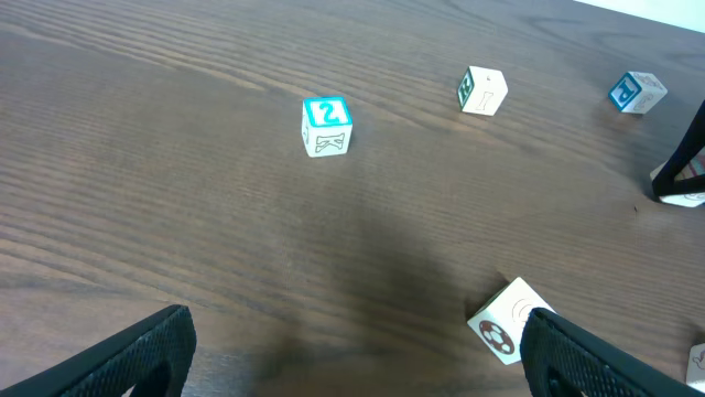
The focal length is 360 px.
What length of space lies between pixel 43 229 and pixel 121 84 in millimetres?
129

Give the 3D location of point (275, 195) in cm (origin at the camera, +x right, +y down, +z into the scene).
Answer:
(-5.3, -0.2, 23.9)

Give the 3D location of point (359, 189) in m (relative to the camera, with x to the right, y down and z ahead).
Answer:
(0.003, -0.007, 0.253)

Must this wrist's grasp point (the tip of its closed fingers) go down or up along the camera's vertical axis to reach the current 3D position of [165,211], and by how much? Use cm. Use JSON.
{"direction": "up", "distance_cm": 2.6}

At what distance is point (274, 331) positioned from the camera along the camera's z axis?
0.190 m

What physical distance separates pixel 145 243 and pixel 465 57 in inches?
13.41

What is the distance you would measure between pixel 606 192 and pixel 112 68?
413 millimetres

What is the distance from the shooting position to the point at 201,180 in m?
0.236

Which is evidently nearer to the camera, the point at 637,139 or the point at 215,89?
the point at 215,89

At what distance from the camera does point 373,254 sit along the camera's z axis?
8.90 inches

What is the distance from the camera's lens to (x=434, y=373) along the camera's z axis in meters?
0.191

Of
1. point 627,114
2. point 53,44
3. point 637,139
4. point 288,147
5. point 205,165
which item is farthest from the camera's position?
point 627,114

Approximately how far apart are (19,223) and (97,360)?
7.84 inches

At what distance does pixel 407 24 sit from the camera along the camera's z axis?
0.396 metres

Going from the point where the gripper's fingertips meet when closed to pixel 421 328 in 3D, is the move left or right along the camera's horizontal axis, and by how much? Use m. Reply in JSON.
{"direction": "right", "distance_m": 0.039}

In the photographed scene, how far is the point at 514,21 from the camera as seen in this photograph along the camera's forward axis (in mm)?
445

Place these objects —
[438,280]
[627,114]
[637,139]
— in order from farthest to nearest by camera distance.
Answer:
[627,114] > [637,139] > [438,280]

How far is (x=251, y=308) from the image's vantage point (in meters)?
0.195

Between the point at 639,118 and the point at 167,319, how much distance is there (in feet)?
1.481

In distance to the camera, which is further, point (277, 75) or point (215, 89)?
point (277, 75)

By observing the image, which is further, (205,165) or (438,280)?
(205,165)

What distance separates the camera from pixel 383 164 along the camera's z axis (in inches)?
10.63

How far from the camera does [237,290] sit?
20.0cm

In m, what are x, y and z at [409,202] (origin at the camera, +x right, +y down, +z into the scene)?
(0.038, 0.002, 0.254)

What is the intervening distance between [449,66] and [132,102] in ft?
0.940

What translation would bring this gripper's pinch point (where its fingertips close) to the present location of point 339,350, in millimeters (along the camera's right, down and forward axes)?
(-7, 46, 95)

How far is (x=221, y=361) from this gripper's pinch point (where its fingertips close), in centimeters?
11.6
